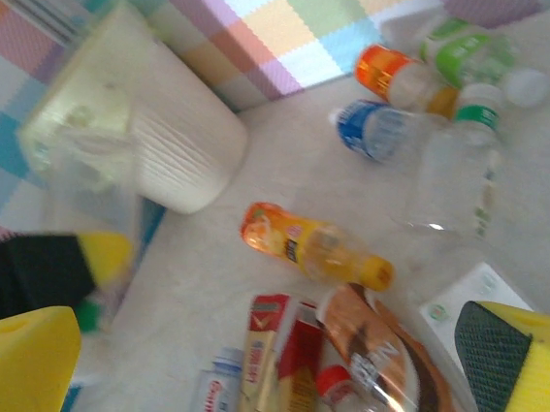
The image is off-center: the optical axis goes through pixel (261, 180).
What would the coordinates of the orange juice bottle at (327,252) be in the camera's reference frame (x right, y down, z forward), in mm? -> (68, 74, 390)
